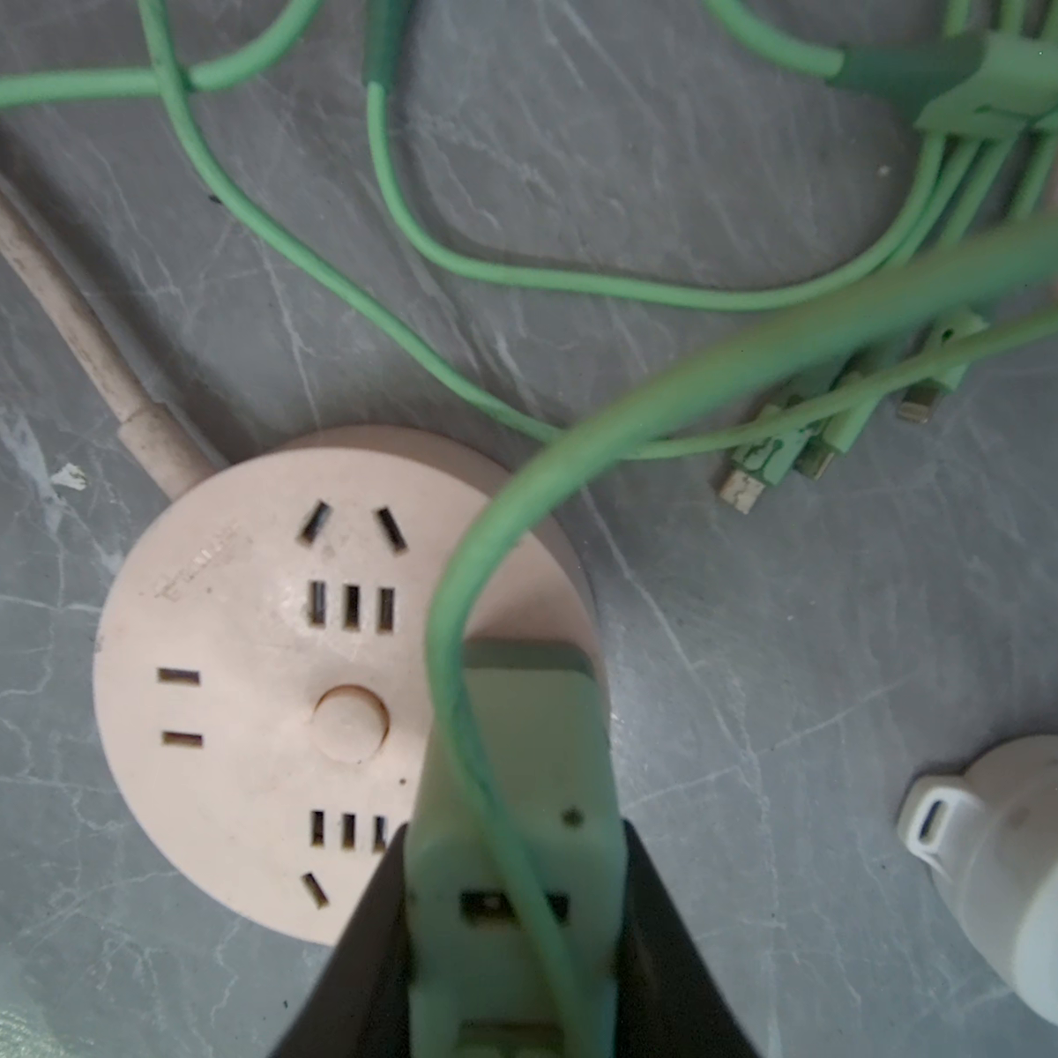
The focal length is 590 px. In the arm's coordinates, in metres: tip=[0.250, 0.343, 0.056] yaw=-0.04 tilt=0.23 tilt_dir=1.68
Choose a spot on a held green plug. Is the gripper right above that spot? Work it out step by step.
Held green plug: at (514, 761)
Spot straight below the gripper: (520, 854)
Gap right in the picture ~ -0.001 m
Gap up in the picture ~ 0.025 m
Picture right, in the arm's axes = (cos(yaw), sin(yaw)) = (cos(-0.04), sin(-0.04)) = (0.999, -0.040)
Picture up, in the arm's axes = (-sin(yaw), cos(yaw)) = (0.040, 0.999)
Move = gap right * picture right + gap up * picture up = -0.001 * (0.999, -0.040) + 0.025 * (0.040, 0.999) = (0.000, 0.025) m
Target = tip + move = (0.250, 0.343) + (0.000, 0.025) = (0.250, 0.368) m
Distance to move = sqrt(0.000**2 + 0.025**2) = 0.025 m
Lined up (within 0.02 m)? 0.025 >= 0.02, so no
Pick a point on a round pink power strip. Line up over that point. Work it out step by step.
Round pink power strip: at (256, 715)
Spot straight below the gripper: (520, 854)
Gap right in the picture ~ -0.051 m
Gap up in the picture ~ 0.010 m
Picture right, in the arm's axes = (cos(yaw), sin(yaw)) = (cos(-0.04), sin(-0.04)) = (0.999, -0.040)
Picture up, in the arm's axes = (-sin(yaw), cos(yaw)) = (0.040, 0.999)
Move = gap right * picture right + gap up * picture up = -0.051 * (0.999, -0.040) + 0.010 * (0.040, 0.999) = (-0.051, 0.012) m
Target = tip + move = (0.250, 0.343) + (-0.051, 0.012) = (0.199, 0.355) m
Distance to move = sqrt((-0.051)**2 + 0.012**2) = 0.052 m
Already lined up (within 0.02 m)? 0.052 >= 0.02, so no
